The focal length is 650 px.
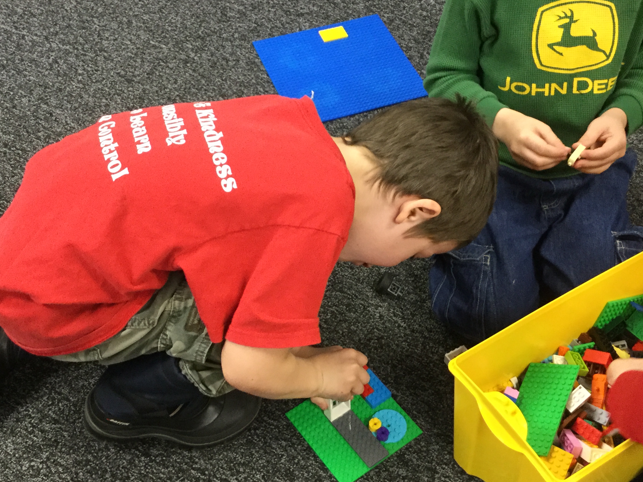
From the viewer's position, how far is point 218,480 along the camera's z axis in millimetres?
895

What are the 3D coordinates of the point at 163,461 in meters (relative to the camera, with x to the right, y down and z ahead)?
(-0.22, 0.30, 0.91)

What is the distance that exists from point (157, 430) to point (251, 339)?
35 centimetres

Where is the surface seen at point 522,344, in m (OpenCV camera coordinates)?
(0.27, 0.14, 0.87)

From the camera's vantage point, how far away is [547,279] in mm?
1025

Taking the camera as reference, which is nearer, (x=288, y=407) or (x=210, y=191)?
(x=210, y=191)

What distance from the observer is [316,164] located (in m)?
0.66

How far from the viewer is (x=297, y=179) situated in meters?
0.65

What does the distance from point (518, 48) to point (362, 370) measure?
1.59 ft

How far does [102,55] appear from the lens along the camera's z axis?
1387 mm

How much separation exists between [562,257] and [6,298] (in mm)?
757

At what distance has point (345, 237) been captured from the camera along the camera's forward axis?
2.19ft

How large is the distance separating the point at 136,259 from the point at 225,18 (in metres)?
0.96

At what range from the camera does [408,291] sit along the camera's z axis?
3.55ft

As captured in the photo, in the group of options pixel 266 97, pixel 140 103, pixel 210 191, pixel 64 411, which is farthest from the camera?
pixel 140 103

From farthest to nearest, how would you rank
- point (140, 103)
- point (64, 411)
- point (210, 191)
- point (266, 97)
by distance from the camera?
1. point (140, 103)
2. point (64, 411)
3. point (266, 97)
4. point (210, 191)

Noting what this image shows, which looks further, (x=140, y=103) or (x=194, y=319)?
(x=140, y=103)

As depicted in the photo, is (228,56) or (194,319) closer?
(194,319)

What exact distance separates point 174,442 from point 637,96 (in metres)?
0.82

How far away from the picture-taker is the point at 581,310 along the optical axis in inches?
35.6

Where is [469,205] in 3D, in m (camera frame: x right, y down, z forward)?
(0.16, -0.04, 0.71)

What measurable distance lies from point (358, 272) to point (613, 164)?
0.44m

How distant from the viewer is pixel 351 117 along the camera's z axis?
130 centimetres
